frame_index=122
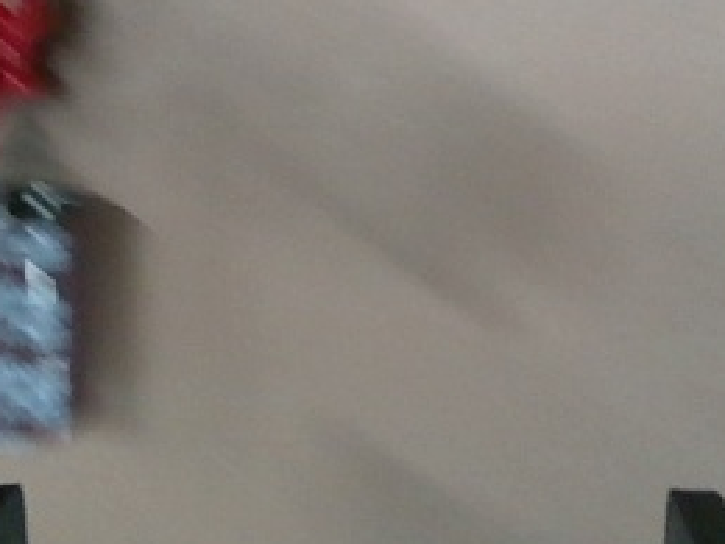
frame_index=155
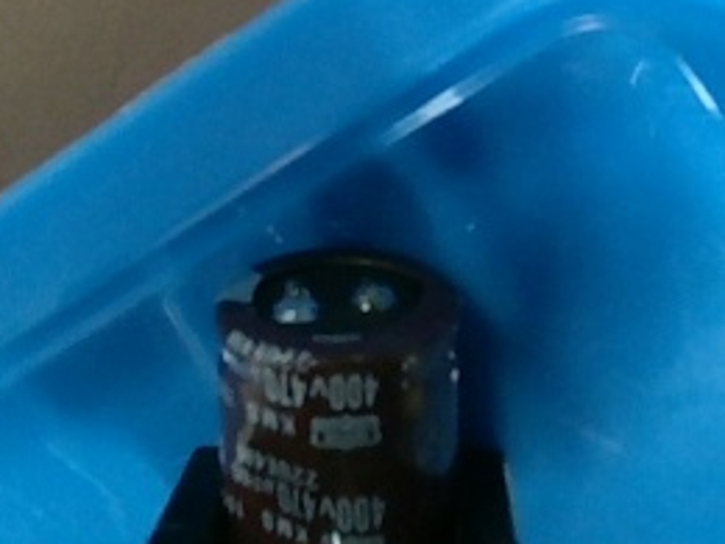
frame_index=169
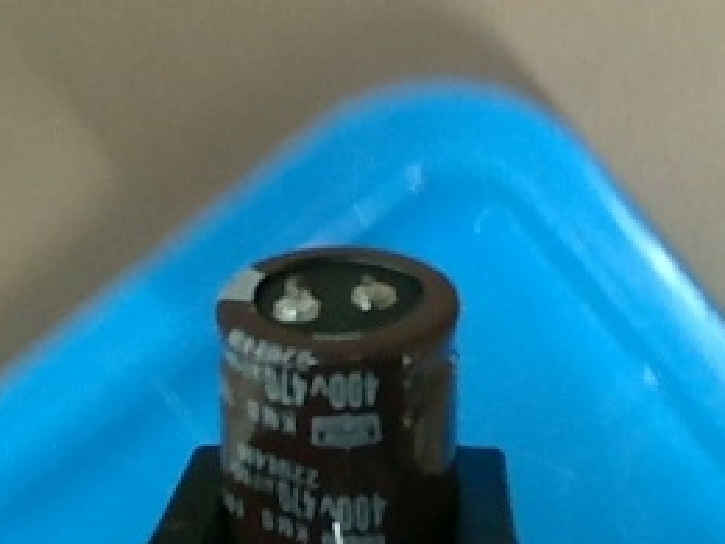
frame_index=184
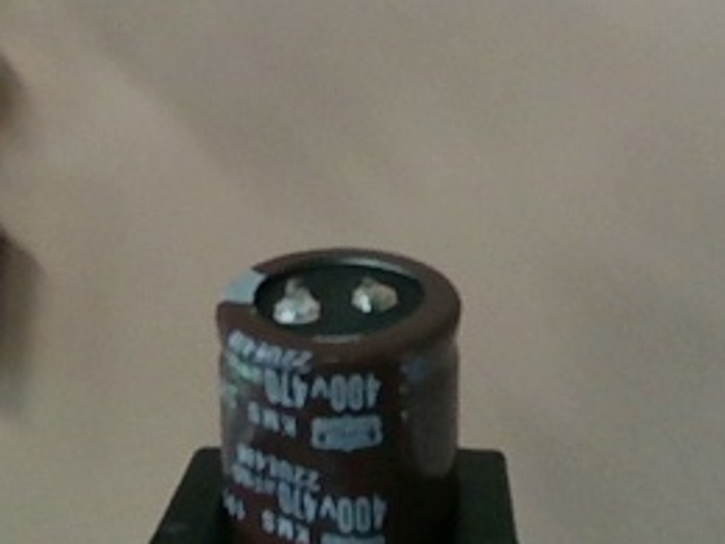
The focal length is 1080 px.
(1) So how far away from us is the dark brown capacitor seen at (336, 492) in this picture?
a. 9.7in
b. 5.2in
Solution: b
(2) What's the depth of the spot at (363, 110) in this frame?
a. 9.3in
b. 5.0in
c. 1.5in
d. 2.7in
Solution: a
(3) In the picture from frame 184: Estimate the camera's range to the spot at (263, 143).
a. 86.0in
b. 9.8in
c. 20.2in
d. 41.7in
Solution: b
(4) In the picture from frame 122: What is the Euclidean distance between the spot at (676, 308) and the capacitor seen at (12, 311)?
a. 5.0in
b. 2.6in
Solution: a
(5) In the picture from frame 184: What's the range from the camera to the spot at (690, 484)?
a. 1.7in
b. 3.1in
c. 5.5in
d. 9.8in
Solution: d
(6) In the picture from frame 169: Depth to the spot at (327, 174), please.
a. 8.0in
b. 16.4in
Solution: a
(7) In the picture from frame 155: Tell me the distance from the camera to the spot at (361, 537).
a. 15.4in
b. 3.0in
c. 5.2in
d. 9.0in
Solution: c
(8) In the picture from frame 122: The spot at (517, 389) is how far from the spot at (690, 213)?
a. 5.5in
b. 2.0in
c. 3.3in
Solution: b
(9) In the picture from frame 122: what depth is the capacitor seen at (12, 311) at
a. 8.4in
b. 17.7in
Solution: a
